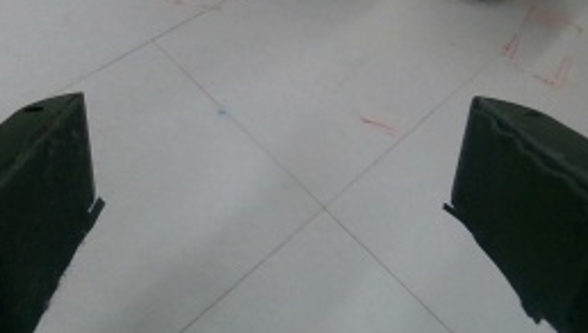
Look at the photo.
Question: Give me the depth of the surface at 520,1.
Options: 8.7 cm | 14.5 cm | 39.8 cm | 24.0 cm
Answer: 24.0 cm

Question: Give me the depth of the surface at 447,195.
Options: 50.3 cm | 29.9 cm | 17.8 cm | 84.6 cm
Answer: 17.8 cm

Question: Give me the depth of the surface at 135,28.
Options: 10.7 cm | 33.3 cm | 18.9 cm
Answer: 18.9 cm

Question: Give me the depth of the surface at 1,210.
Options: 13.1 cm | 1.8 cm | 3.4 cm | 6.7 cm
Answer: 6.7 cm

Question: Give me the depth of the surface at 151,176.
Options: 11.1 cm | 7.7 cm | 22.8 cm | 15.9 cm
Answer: 15.9 cm

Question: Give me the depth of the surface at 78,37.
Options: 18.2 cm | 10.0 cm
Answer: 18.2 cm

